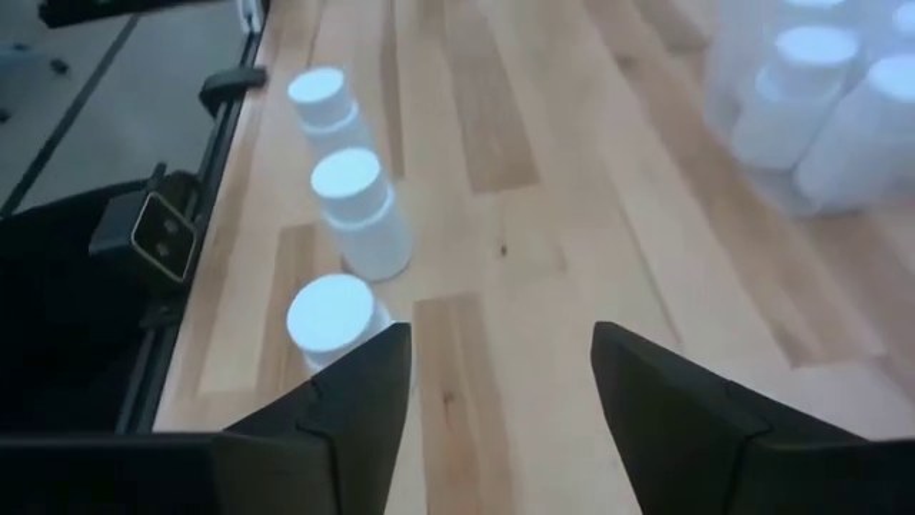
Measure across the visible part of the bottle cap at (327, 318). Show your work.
Physical size ≈ 3.5 cm
Edges: (293, 341), (371, 290)
Apparent size = sqrt((371 - 293)^2 + (341 - 290)^2) = 93 px
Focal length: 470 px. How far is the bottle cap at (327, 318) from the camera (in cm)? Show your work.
Distance = focal length * physical size / apparent size = 470 * 3.5 / 93 = 17.7 cm
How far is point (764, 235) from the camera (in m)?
0.261
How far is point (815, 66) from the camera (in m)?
0.229
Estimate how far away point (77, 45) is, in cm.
248.7
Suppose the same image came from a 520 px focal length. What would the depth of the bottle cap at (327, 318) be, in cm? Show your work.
Distance = focal length * physical size / apparent size = 520 * 3.5 / 93 = 19.6 cm
